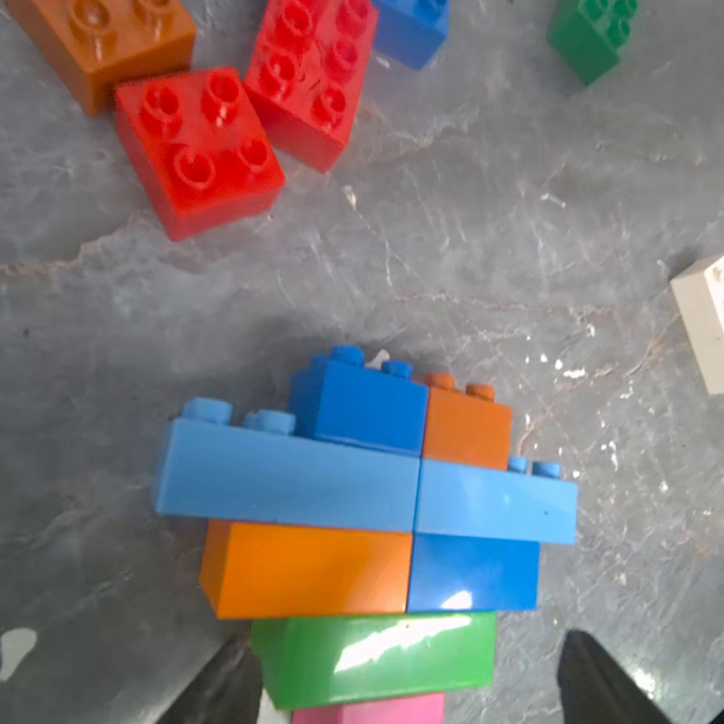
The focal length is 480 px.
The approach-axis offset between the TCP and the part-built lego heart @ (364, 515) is 0.03 m.
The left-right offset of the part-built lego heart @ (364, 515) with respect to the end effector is 0.01 m left.
